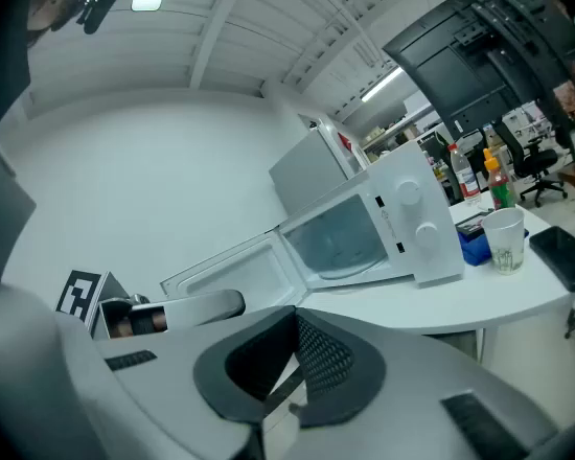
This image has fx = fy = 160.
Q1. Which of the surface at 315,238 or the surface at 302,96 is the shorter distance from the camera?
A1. The closer one is the surface at 315,238.

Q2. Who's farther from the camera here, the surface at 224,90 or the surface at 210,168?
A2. The surface at 224,90 is more distant.

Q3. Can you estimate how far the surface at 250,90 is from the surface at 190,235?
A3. Roughly 2.103 meters.

